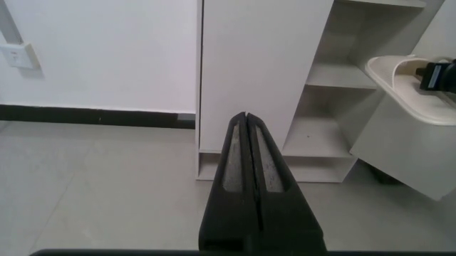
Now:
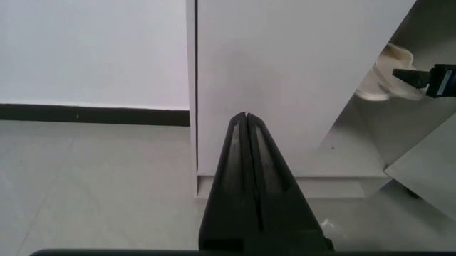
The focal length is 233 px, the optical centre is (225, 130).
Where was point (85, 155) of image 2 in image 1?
[107, 148]
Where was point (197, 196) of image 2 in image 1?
[199, 177]
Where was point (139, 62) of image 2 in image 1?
[156, 73]
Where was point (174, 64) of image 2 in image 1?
[183, 74]
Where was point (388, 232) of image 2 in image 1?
[359, 206]
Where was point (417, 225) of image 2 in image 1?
[382, 201]
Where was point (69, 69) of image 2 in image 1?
[101, 78]
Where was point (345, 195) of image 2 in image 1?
[322, 179]
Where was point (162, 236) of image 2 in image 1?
[171, 207]
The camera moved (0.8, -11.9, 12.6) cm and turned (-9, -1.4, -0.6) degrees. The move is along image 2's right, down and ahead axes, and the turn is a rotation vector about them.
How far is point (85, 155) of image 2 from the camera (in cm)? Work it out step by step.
Match in image 1: (107, 148)
Lens distortion: small
Corrected for the turn = (107, 148) rotated by (9, 1.4, 0.6) degrees = (114, 110)
Parallax in y = 110 − 155 = -45 px
Pixels from centre = 110 − 130 = -20 px
Depth = (focal length × move down − pixels from centre × move ahead) ÷ parallax = (233 × (-11.9) − (-20) × 12.6) ÷ (-45) = (-2772.7 − (-252)) ÷ (-45) = -2520.7 ÷ (-45) = 56.0 cm
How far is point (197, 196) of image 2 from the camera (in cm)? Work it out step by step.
Match in image 1: (199, 177)
Lens distortion: small
Corrected for the turn = (199, 177) rotated by (9, 1.4, 0.6) degrees = (205, 139)
Parallax in y = 139 − 196 = -57 px
Pixels from centre = 139 − 130 = 9 px
Depth = (focal length × move down − pixels from centre × move ahead) ÷ parallax = (233 × (-11.9) − 9 × 12.6) ÷ (-57) = (-2772.7 − 113.4) ÷ (-57) = -2886.1 ÷ (-57) = 50.6 cm
